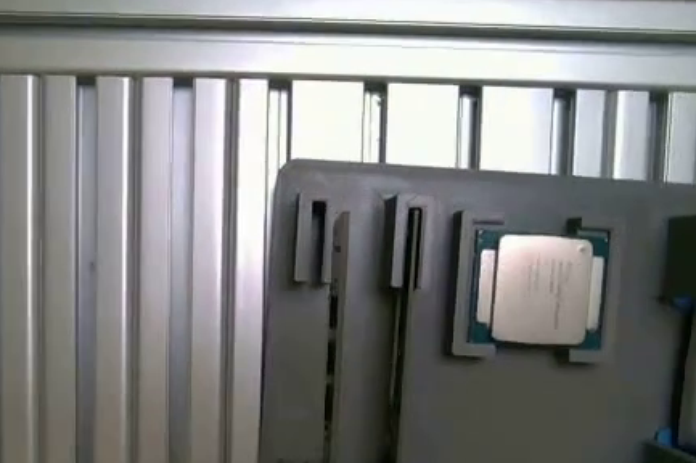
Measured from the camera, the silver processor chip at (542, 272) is 9.6 inches away.
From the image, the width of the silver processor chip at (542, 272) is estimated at 1.5 inches.
